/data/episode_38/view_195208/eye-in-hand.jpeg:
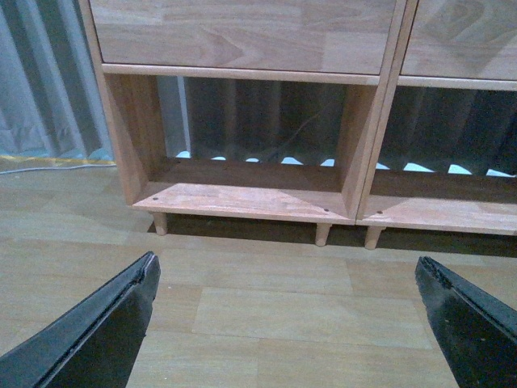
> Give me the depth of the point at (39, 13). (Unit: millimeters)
Roughly 923 mm from the viewpoint.
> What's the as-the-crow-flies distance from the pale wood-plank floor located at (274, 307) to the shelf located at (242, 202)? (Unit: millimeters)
It comes to 285 mm.
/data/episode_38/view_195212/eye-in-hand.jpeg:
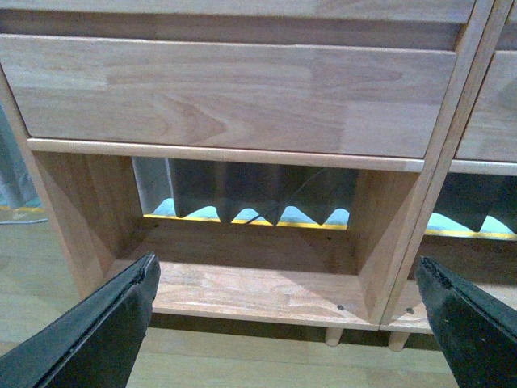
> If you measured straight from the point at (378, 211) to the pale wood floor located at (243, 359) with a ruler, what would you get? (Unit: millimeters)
~427 mm
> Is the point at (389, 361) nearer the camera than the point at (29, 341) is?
nope
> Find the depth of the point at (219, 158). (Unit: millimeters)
Roughly 447 mm.
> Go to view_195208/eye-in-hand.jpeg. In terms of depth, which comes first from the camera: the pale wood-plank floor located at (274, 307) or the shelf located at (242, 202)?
The pale wood-plank floor.
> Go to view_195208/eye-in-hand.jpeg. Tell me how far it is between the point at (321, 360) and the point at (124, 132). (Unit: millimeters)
approx 661 mm
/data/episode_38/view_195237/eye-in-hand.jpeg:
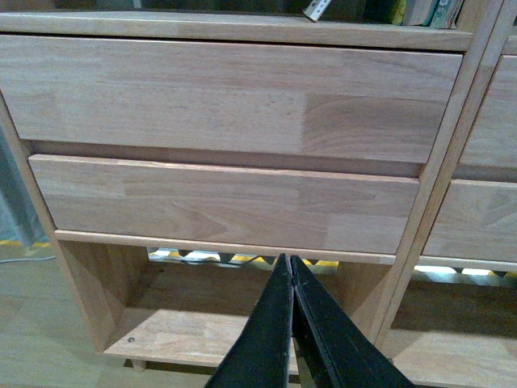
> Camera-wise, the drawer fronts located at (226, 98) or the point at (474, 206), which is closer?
That's the drawer fronts located at (226, 98).
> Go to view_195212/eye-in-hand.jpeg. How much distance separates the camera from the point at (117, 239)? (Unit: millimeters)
761 mm from the camera.
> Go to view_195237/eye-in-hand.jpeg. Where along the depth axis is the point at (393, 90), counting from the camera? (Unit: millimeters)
Approximately 367 mm.
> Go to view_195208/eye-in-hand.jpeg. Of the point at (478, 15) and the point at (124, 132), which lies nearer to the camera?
The point at (478, 15) is the nearer one.
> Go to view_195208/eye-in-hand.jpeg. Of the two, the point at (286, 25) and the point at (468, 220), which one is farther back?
the point at (468, 220)
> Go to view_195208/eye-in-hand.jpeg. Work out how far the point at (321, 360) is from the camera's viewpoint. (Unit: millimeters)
Looks like 626 mm.
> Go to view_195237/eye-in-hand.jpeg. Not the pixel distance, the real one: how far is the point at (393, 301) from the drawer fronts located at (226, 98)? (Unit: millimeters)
Approximately 446 mm.
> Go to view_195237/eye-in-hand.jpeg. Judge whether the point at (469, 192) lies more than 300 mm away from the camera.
yep
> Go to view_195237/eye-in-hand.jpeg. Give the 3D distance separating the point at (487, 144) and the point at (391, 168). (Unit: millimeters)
Roughly 115 mm.
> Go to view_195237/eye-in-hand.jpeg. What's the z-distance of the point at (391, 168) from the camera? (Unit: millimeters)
Roughly 432 mm from the viewpoint.
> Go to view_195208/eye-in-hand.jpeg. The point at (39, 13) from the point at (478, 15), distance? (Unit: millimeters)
roughly 1102 mm
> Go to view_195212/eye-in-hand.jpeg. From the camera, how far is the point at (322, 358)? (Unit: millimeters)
Somewhere near 704 mm.
